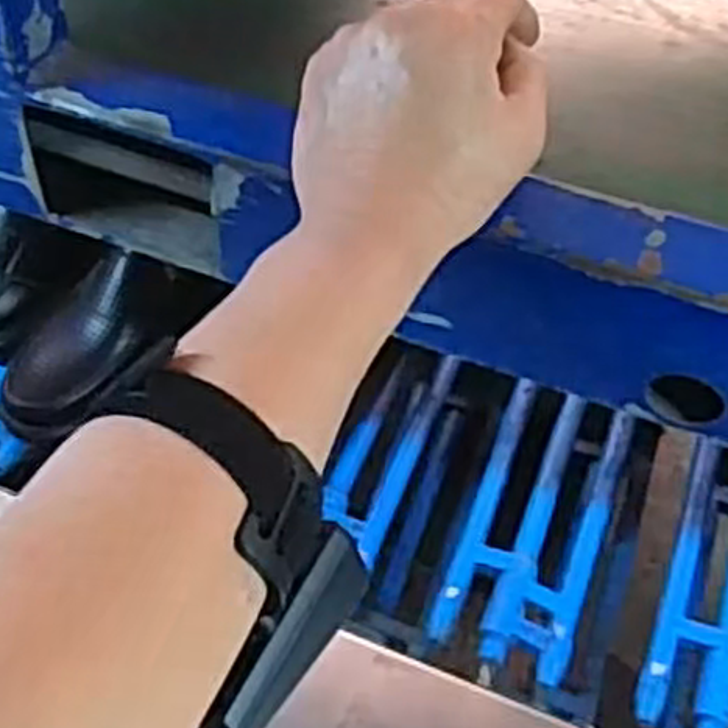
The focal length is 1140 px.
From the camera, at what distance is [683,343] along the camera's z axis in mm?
423

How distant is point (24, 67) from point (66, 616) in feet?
0.891

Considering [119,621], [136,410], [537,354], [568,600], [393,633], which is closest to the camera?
[119,621]

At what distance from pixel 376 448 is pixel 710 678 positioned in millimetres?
275

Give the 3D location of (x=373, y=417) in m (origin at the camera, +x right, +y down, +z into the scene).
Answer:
(0.006, 0.039, 0.899)

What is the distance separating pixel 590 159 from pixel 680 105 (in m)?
0.056

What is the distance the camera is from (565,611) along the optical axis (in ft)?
2.656

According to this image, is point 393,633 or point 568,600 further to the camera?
point 393,633

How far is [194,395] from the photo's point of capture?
1.044ft

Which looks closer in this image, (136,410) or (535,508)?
(136,410)

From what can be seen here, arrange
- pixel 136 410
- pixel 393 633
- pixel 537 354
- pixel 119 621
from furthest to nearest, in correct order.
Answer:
pixel 393 633, pixel 537 354, pixel 136 410, pixel 119 621

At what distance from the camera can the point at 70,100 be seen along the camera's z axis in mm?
453

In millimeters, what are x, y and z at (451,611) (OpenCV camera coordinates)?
(57, 164, 810)

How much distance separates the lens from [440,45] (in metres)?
0.382

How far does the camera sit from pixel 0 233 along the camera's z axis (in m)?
0.887

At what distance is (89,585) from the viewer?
0.260m

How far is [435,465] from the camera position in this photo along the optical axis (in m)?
1.067

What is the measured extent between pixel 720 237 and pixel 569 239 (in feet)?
0.172

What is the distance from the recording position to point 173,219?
51.7 cm

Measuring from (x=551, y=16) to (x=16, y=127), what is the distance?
24.0 centimetres

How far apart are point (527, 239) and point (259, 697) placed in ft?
0.586

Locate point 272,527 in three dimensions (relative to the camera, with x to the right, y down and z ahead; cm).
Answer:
(-2.5, 4.2, 31.0)

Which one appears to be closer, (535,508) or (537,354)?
(537,354)
